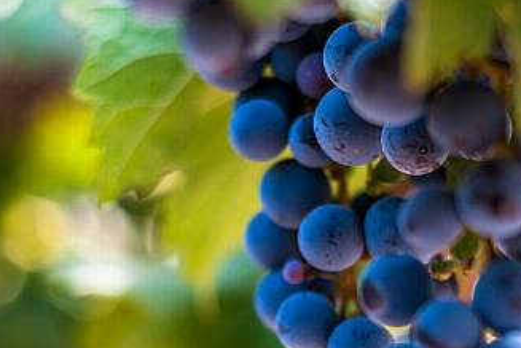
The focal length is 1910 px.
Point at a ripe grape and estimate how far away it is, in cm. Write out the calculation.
Location: (381, 85)
Opposite edges: (364, 45), (399, 123)
Apparent size = √((399 - 364)² + (123 - 45)²) = 85 px
Actual size ≈ 1.4 cm
Depth = focal length · actual size / apparent size = 1910 · 1.4 / 85 = 31.5 cm
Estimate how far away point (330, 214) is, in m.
0.35
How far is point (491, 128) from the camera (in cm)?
30.9
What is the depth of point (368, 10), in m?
0.34
